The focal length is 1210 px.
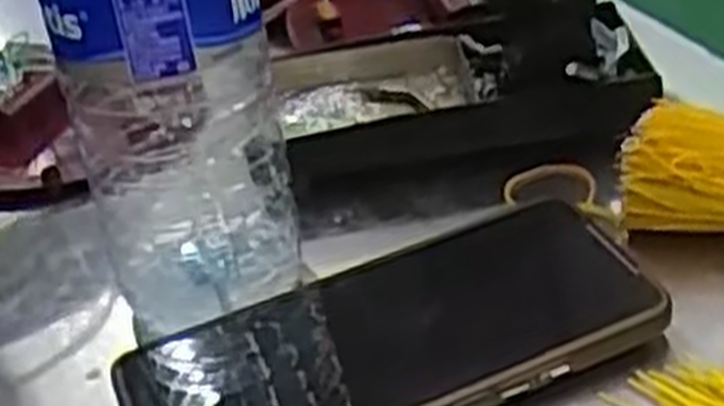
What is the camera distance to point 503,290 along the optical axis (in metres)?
0.543

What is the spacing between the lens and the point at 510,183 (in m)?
0.456

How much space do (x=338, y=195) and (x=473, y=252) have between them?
75 millimetres

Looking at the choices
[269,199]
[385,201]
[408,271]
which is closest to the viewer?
[269,199]

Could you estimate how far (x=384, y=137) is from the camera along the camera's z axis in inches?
18.43

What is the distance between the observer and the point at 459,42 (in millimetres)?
517

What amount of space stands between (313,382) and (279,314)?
0.051 meters

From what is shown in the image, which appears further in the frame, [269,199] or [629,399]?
[269,199]

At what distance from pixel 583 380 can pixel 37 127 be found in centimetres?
28.5

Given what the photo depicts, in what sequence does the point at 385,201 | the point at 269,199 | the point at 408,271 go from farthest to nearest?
1. the point at 408,271
2. the point at 385,201
3. the point at 269,199

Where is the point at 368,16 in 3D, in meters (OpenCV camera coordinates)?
(0.003, -0.087, 0.561)

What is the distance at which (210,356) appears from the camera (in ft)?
1.412

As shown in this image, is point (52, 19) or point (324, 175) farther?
point (324, 175)

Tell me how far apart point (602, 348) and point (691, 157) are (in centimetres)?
7.7

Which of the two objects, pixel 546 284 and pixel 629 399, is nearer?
pixel 629 399

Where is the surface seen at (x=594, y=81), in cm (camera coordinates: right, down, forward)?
(8.8, -4.6, 45.5)

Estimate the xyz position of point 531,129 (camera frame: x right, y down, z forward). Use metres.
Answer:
(0.065, -0.028, 0.459)

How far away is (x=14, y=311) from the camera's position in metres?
0.451

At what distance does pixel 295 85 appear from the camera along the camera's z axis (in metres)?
0.541

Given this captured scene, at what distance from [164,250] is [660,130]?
18.2 centimetres

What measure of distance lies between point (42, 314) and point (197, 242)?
0.197 ft

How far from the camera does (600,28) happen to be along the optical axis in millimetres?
498

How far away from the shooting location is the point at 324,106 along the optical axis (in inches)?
19.86
